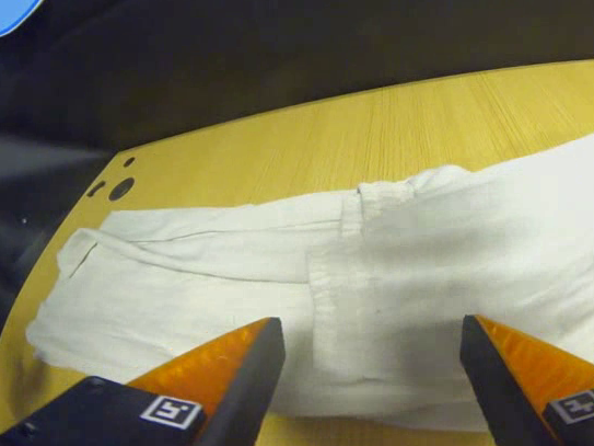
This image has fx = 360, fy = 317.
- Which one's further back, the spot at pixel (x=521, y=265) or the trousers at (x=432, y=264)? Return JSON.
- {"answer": "trousers at (x=432, y=264)"}
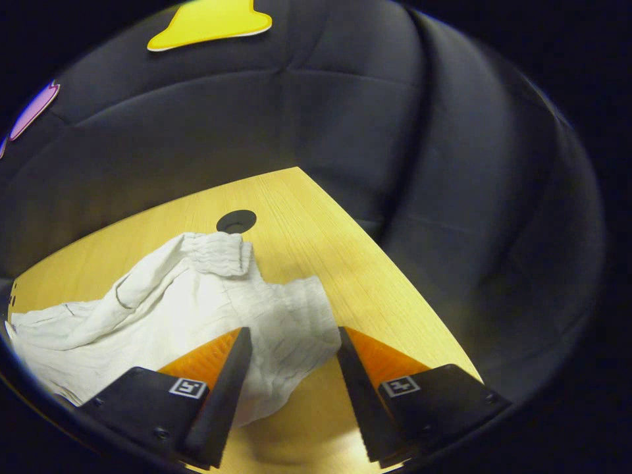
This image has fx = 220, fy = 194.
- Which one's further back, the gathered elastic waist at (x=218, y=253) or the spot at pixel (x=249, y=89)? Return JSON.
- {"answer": "spot at pixel (x=249, y=89)"}
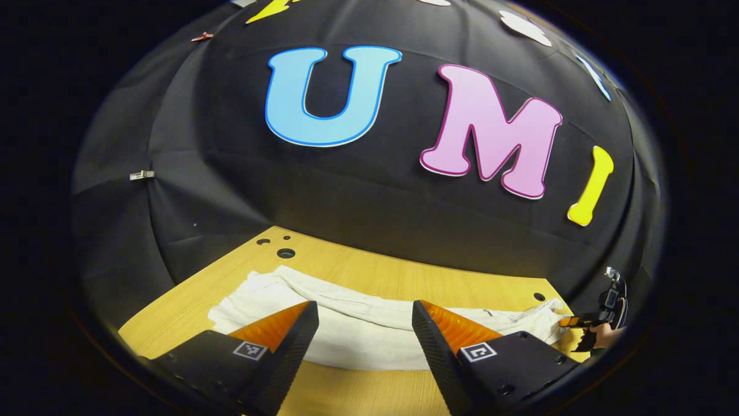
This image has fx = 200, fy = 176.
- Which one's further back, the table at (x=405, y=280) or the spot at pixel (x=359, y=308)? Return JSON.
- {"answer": "table at (x=405, y=280)"}
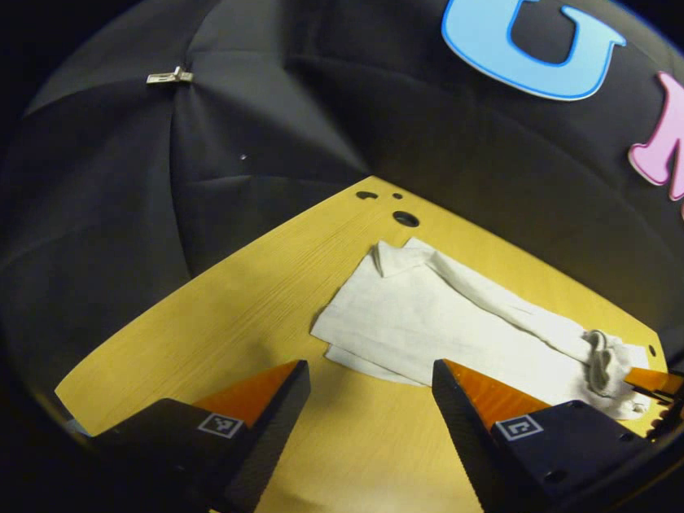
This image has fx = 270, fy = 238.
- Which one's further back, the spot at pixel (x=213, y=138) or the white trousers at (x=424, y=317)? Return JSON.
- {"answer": "spot at pixel (x=213, y=138)"}
